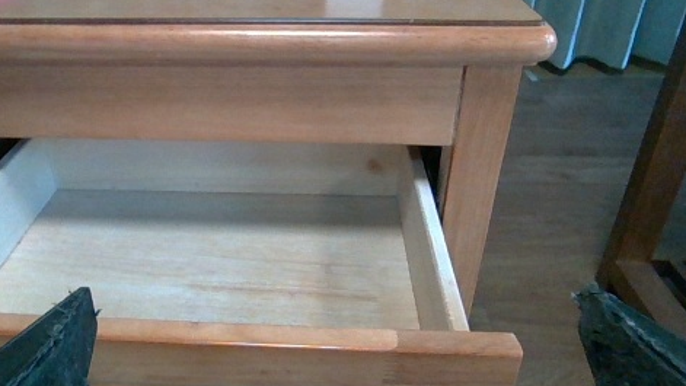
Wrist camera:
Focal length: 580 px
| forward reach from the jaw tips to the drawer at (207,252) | 11.9 inches |
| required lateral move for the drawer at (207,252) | left |
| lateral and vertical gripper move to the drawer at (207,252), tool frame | 2.7 inches left, 8.8 inches down |
